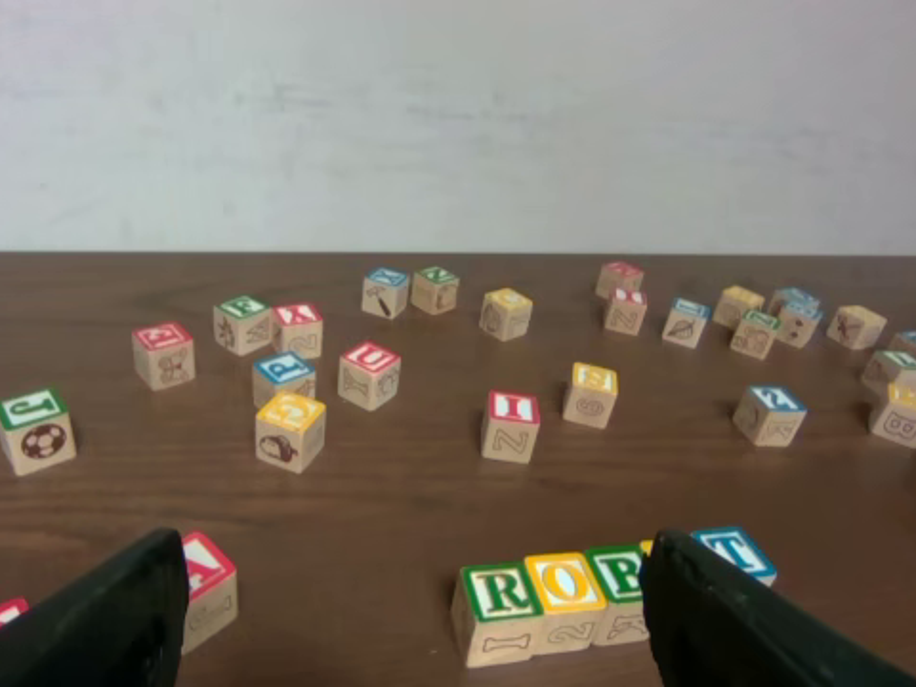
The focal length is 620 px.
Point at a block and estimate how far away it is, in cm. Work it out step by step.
Location: (31, 416)
Opposite edges: (24, 395), (47, 465)
Size in the image = √((47 − 24)² + (465 − 395)²) = 74 px
Actual size ≈ 4.0 cm
Distance from the camera = focal length × actual size / size in the image = 620 × 4.0 / 74 = 33.5 cm
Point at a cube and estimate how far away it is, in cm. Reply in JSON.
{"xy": [770, 416], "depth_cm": 41.2}
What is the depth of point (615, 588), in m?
0.270
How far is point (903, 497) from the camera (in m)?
0.396
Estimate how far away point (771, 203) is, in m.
0.751
